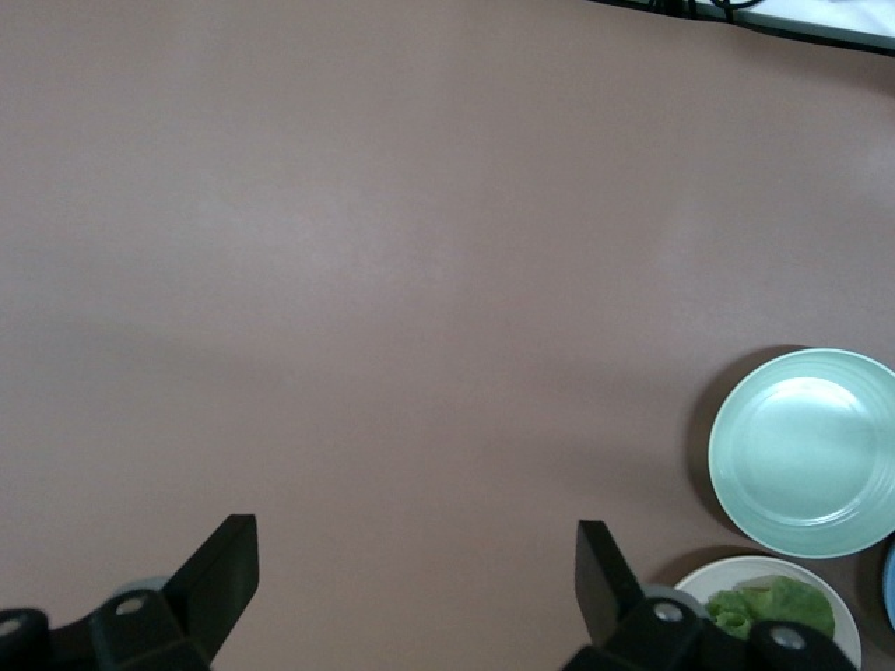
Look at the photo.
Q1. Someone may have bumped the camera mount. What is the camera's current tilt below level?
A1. 85°

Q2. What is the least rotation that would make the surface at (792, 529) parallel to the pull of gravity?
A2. 70°

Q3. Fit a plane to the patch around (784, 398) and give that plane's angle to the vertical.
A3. 87°

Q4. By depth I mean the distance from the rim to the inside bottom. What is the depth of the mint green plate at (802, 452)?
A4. 1.4 cm

